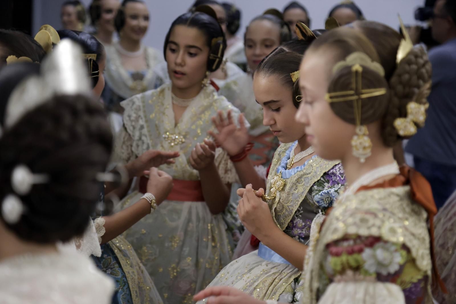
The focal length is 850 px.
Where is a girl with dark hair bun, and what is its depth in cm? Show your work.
Position in the image: (197, 163)
Opposite edges: (177, 302), (188, 12)
Size in the image = sqrt((188 - 177)^2 + (302 - 12)^2) = 290 px
Actual size ≈ 73.0 cm
Depth = focal length * actual size / size in the image = 850 * 73.0 / 290 = 214.0 cm
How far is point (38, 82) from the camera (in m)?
1.087
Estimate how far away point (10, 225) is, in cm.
107.2
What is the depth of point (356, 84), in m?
1.216
